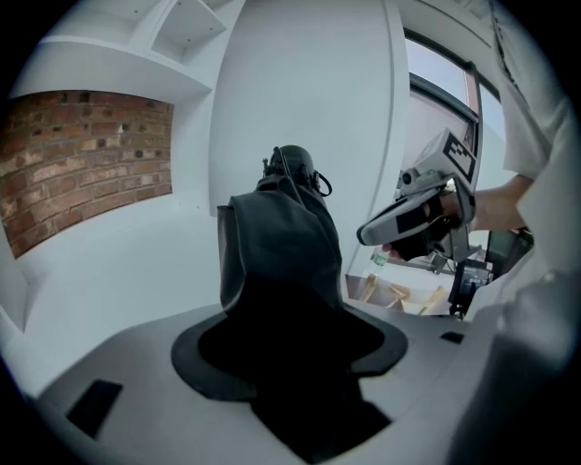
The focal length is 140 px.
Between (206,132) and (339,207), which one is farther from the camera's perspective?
(339,207)

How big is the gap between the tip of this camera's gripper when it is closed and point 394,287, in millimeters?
451

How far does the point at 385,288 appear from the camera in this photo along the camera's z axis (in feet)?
1.280

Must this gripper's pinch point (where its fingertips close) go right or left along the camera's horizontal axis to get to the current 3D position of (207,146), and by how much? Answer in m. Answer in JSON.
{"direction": "left", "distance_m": 0.316}

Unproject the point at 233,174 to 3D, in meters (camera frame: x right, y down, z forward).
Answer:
(-0.345, -0.352, 0.776)

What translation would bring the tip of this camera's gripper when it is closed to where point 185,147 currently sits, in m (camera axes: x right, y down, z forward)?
(-0.436, -0.401, 0.321)

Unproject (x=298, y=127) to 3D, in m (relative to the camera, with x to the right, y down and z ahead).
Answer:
(0.044, -0.538, 0.606)

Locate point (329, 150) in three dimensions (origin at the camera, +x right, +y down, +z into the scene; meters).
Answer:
(0.205, -0.414, 0.620)

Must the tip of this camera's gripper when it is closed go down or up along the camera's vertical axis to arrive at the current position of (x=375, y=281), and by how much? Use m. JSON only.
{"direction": "down", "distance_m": 0.118}

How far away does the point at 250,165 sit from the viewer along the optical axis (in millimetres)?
735

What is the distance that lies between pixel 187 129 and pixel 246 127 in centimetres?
35.3

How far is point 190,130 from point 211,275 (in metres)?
0.567

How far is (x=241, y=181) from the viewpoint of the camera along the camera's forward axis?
2.567 ft

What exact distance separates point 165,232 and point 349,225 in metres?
0.846

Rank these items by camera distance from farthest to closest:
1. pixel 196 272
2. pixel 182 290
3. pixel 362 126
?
pixel 362 126 → pixel 196 272 → pixel 182 290

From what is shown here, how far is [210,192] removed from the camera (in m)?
0.858

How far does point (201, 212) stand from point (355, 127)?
82.8cm

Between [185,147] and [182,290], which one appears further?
[185,147]

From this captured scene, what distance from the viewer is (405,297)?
1.141 ft

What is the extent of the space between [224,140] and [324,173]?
2.082 ft

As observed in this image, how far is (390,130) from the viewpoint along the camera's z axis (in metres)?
0.498

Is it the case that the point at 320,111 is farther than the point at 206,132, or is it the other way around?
the point at 320,111

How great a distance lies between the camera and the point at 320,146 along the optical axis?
622 mm

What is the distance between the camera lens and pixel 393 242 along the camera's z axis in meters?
0.143

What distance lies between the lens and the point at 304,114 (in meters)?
0.573

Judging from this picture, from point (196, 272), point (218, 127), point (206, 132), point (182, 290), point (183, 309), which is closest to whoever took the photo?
point (183, 309)

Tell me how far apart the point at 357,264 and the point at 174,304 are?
2.993 ft
